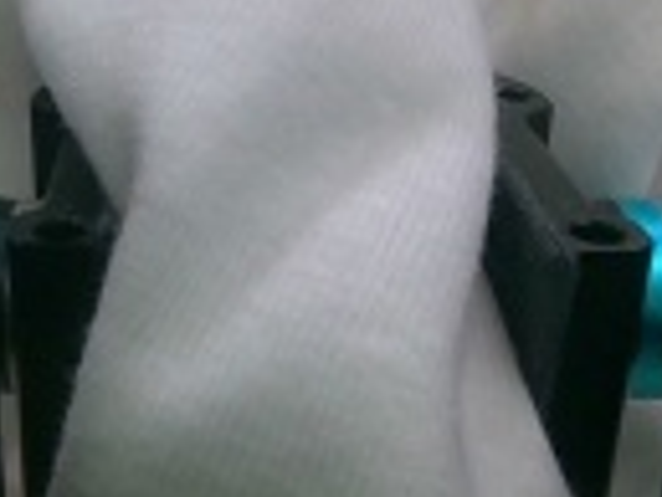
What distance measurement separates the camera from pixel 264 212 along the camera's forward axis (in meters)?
0.080

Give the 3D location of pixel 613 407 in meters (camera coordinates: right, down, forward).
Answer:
(0.021, 0.012, 0.088)

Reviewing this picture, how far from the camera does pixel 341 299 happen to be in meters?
0.078

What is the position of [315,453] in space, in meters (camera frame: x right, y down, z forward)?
(-0.001, 0.013, 0.076)

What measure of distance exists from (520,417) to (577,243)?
14 millimetres

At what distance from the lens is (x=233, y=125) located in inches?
3.18

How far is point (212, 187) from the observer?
80 mm

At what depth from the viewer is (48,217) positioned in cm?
8.6

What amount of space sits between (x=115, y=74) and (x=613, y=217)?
1.57 inches

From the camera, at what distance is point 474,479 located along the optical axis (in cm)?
8.3

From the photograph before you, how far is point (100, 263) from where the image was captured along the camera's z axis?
84mm

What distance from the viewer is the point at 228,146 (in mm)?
80

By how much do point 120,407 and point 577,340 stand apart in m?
0.034

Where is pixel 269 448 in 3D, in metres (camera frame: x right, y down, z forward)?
(-0.004, 0.013, 0.076)

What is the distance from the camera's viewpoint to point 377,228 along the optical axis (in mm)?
81

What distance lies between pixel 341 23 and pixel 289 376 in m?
0.027
